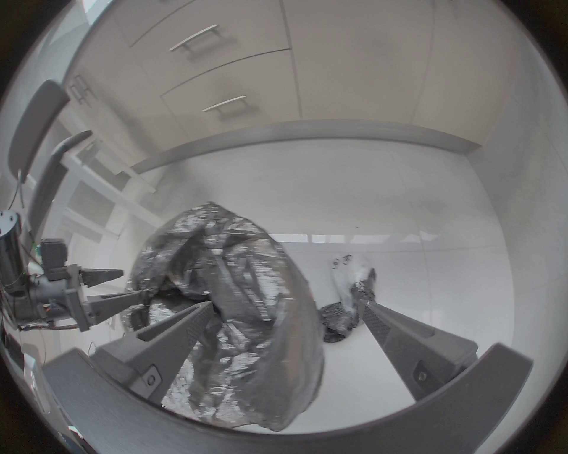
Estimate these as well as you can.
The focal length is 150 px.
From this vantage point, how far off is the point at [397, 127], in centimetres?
About 44.0 cm.
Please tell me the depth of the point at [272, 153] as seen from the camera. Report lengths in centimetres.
Somewhere near 56.0 cm.
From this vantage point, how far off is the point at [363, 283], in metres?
0.250 m, roughly.
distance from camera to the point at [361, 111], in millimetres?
Depth: 383 mm.
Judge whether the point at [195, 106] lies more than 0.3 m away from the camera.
yes
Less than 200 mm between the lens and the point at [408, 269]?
no
